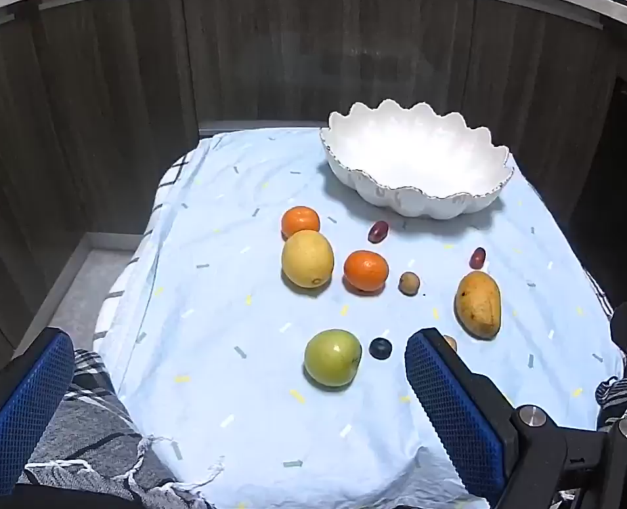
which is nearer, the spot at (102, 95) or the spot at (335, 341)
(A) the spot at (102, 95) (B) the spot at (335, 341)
B
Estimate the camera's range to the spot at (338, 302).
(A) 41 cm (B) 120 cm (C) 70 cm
A
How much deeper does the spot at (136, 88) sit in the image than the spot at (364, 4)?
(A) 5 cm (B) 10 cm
B
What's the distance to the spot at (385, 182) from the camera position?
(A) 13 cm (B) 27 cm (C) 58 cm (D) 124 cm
C
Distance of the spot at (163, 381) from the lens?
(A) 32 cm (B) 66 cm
A
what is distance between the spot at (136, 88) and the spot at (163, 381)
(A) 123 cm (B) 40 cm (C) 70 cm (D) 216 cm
C
